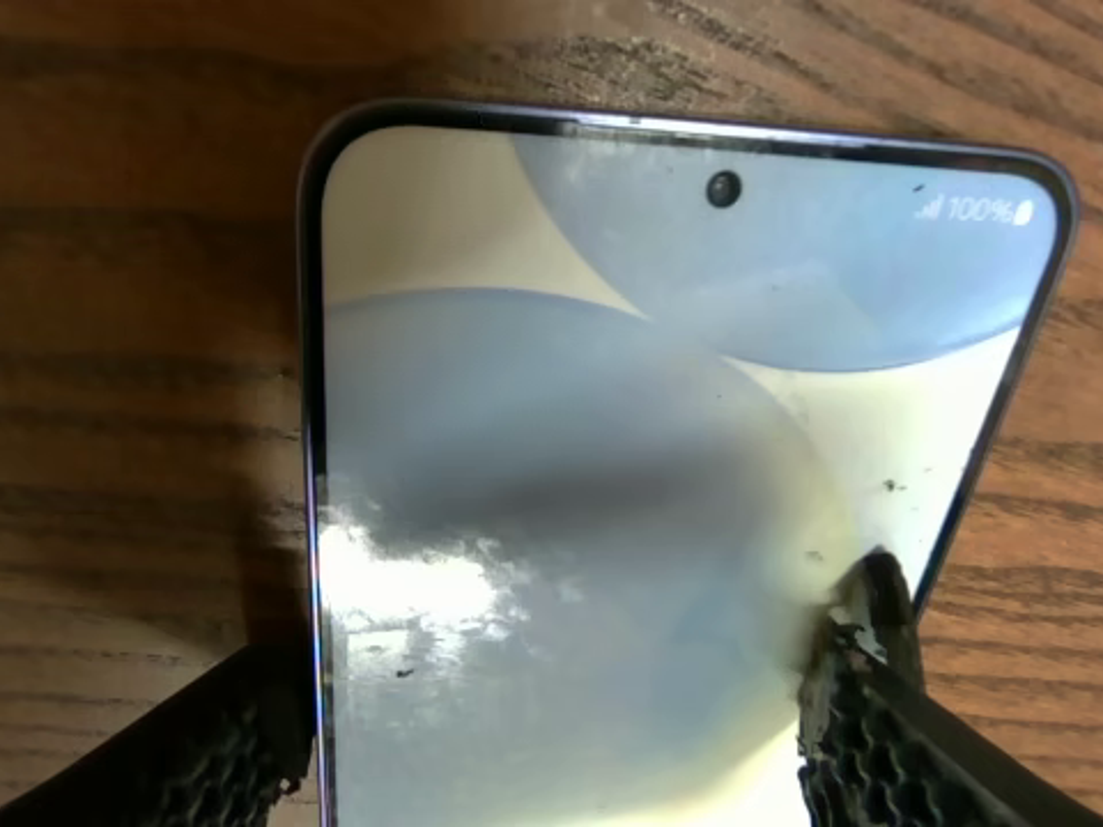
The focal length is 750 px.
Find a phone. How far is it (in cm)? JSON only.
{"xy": [669, 325], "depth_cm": 7.8}
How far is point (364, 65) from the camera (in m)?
0.068
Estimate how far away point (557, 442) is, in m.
0.082
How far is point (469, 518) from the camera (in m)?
0.085
